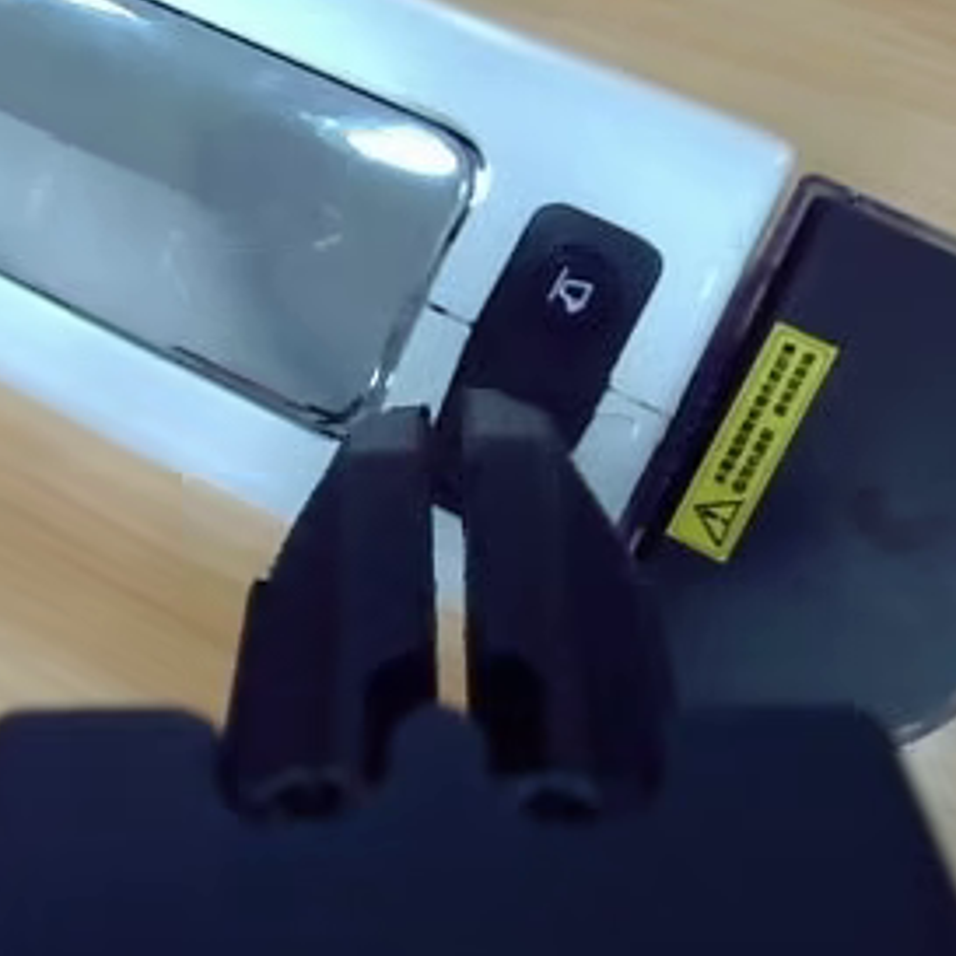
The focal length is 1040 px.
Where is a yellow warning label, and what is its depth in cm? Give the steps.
Pixel: (758, 442)
Edge pixels: (694, 551), (809, 335)
Span in the image = √((809 - 694)² + (551 - 335)²) = 245 px
Real span ≈ 4.6 cm
Distance = focal length × real span / span in the image = 1040 × 4.6 / 245 = 19.5 cm
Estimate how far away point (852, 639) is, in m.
0.20
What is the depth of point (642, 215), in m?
0.15
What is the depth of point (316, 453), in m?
0.17
